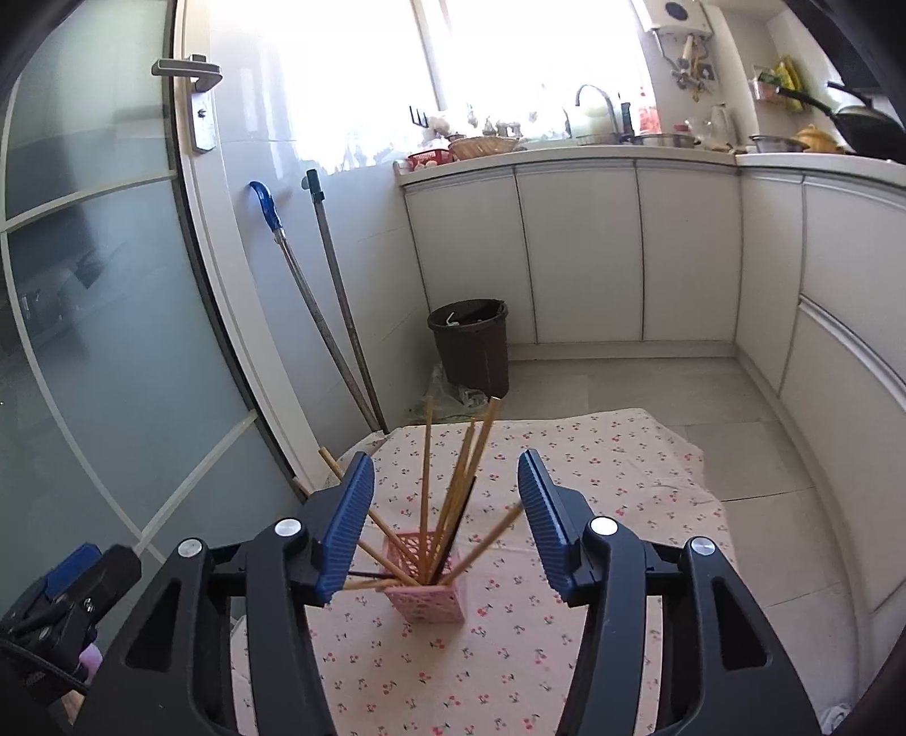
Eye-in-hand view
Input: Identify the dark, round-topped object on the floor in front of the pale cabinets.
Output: A trash bin
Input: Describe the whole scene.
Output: A two-fingered gripper faces a surface covered with a floral cloth in a kitchen. Several sticks stand in a small pink basket between its fingers. Behind it are pale cabinets, a bright window and a frosted glass door.
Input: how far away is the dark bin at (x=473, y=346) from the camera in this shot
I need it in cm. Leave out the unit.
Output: 104.7
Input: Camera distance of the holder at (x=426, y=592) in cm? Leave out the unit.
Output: 27.5
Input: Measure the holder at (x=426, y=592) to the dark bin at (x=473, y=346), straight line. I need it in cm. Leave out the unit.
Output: 82.9
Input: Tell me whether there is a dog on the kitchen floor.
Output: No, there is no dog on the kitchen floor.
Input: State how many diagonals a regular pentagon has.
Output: A regular pentagon has five diagonals.
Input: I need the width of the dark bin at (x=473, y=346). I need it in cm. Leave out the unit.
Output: 22.5
